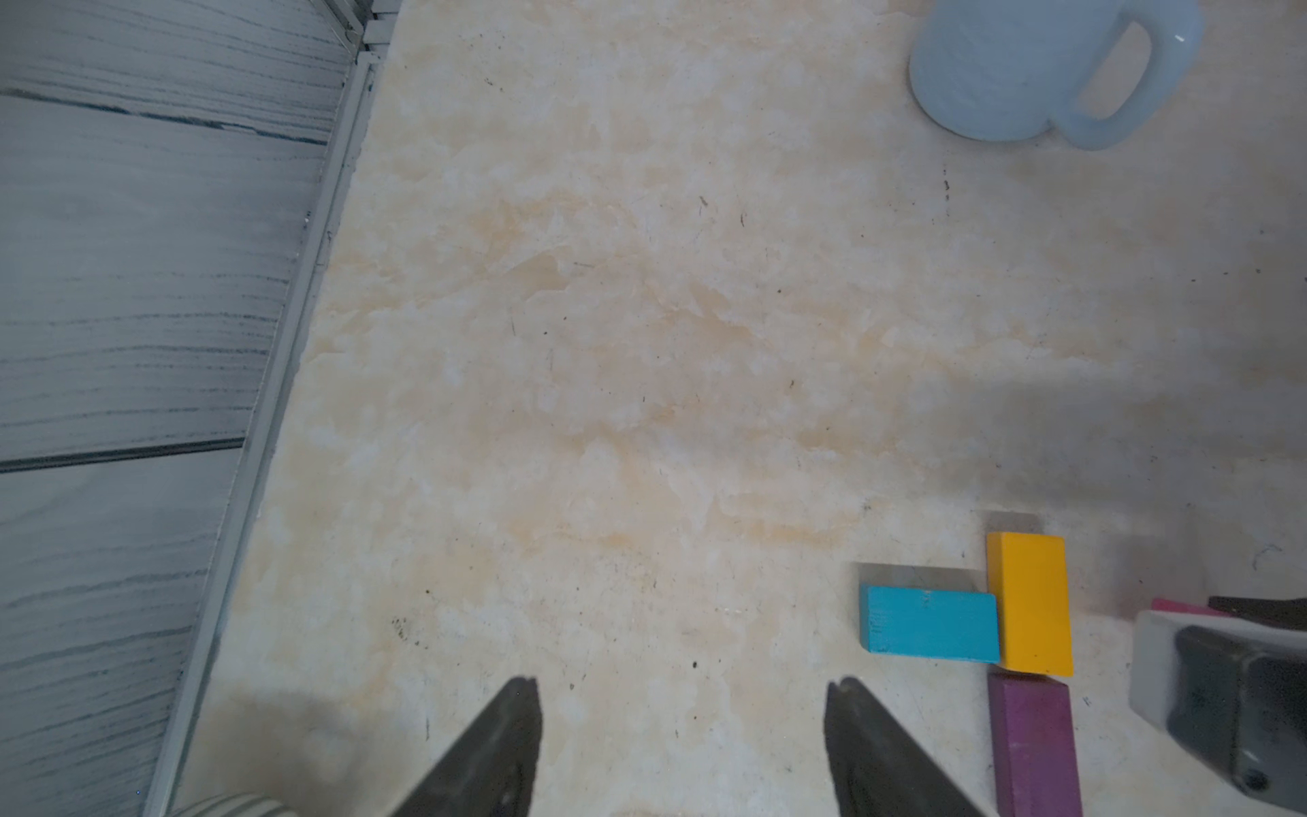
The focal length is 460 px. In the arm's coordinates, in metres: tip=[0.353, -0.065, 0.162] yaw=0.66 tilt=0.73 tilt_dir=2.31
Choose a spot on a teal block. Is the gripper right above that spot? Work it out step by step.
Teal block: at (930, 622)
Where the gripper would land: (687, 605)
Offset right in the picture ≈ 0.116 m
Offset up in the picture ≈ -0.005 m
Picture right, in the arm's axes = (cos(yaw), sin(yaw)) = (cos(0.66), sin(0.66)) = (0.790, 0.613)
Picture up, in the arm's axes = (-sin(yaw), cos(yaw)) = (-0.613, 0.790)
Move = offset right × picture right + offset up × picture up = 0.116 × (0.790, 0.613) + (-0.005) × (-0.613, 0.790) = (0.095, 0.067) m
New position = tip + move = (0.353, -0.065) + (0.095, 0.067) = (0.448, 0.002) m
Distance to move = √(0.095² + 0.067²) = 0.116 m
Lined up (within 0.02 m)? 0.116 ≥ 0.02, so no
